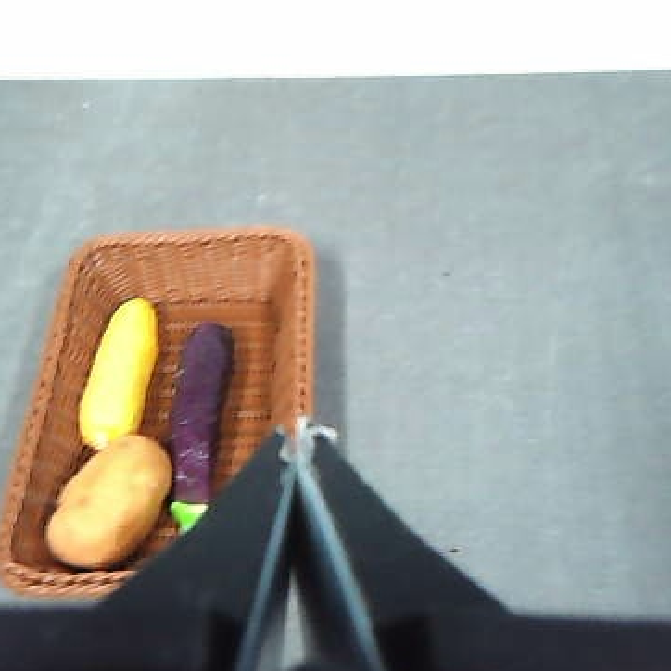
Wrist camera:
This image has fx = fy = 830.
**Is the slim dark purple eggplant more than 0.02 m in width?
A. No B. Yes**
B. Yes

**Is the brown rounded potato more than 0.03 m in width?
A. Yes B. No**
A. Yes

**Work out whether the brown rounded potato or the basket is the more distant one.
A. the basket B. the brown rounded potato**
A. the basket

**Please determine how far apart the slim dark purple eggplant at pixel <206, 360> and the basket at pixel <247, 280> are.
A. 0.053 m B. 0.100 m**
B. 0.100 m

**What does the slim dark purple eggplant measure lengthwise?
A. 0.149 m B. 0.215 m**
A. 0.149 m

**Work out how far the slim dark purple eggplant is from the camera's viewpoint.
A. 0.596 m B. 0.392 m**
A. 0.596 m

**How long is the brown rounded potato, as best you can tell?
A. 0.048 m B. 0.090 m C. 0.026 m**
B. 0.090 m

